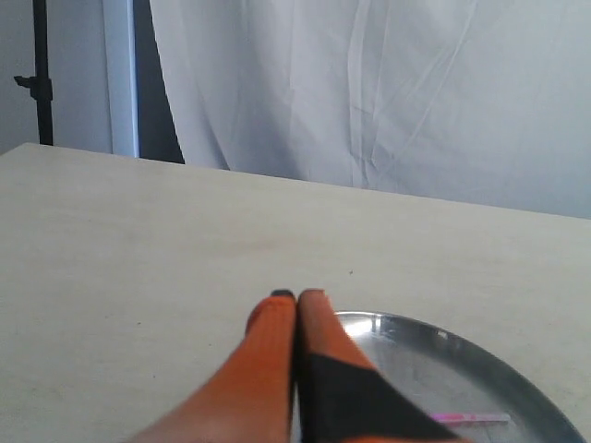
- Pick the nearer of the stick at (x=471, y=418) and the dark stand at (x=38, y=74).
= stick
- Work out whether the spot at (x=490, y=77) or the spot at (x=115, y=217) is the more distant one.
= spot at (x=490, y=77)
- Which is the far one, the spot at (x=14, y=113) or the spot at (x=505, y=380)?
= spot at (x=14, y=113)
